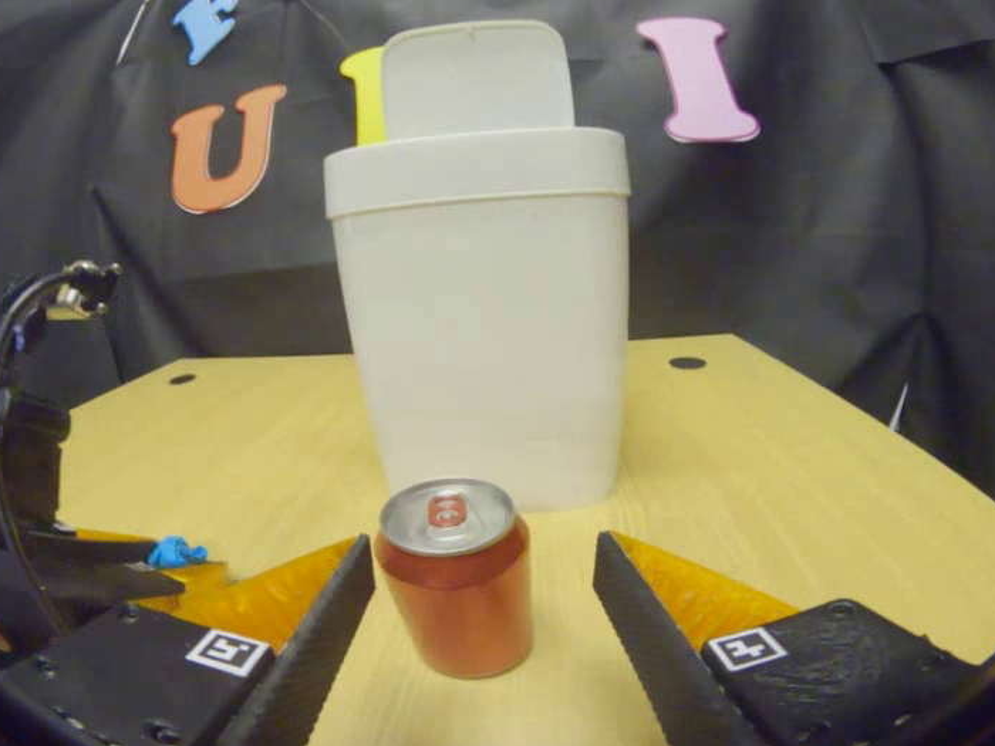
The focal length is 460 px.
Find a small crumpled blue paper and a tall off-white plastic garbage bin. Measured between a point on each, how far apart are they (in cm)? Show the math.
Small crumpled blue paper: at (178, 552), depth ~ 21.9 cm
Tall off-white plastic garbage bin: at (481, 330), depth ~ 29.0 cm
Difference in the image plane ~ 26.0 cm
Depth difference = 29.0 - 21.9 = 7.1 cm
Distance = sqrt(difference in the image plane**2 + depth difference**2) = sqrt(26.0**2 + 7.1**2) = 27.0 cm
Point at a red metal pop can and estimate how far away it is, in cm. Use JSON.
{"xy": [455, 579], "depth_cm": 15.0}
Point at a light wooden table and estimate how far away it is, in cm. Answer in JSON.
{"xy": [822, 472], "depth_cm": 30.8}
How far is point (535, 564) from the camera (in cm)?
27.5
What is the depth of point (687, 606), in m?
0.09
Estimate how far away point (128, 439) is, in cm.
47.6
